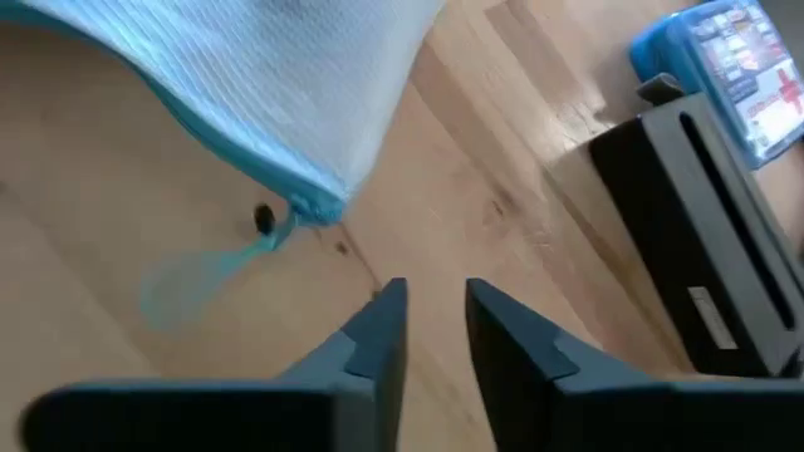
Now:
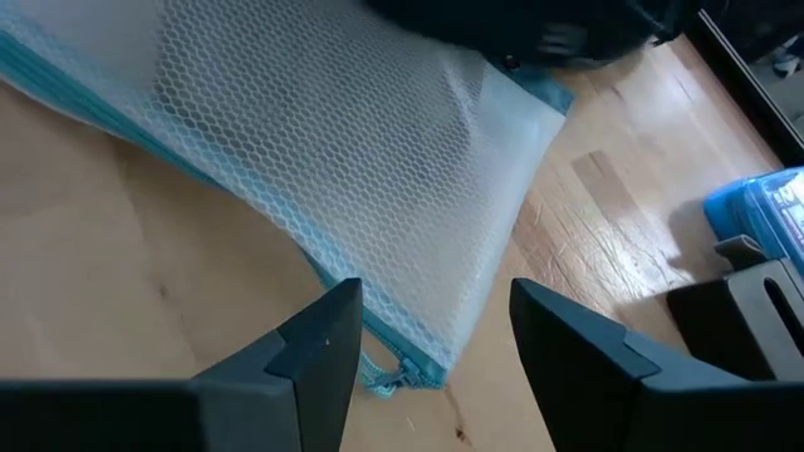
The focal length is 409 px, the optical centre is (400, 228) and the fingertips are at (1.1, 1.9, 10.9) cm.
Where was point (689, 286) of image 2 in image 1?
[608, 131]
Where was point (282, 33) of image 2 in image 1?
out of view
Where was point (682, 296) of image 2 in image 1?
[602, 142]
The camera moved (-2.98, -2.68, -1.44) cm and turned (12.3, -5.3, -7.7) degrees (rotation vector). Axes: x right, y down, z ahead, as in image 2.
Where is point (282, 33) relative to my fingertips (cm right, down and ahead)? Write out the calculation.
Same point in image 1: out of view, so can't triangulate
Estimated depth ≈ 19.5 cm
Right of the camera = (x - centre x) × depth / focal length = (282 - 400) × 19.5 / 409 = -5.6 cm
Down from the camera = (y - centre y) × depth / focal length = (33 - 228) × 19.5 / 409 = -9.3 cm
From the fingertips = (right, down, depth) - fingertips = (-5.6, -9.3, 19.5) - (1.1, 1.9, 10.9) = (-6.7, -11.2, 8.6) cm
Between the fingers? no
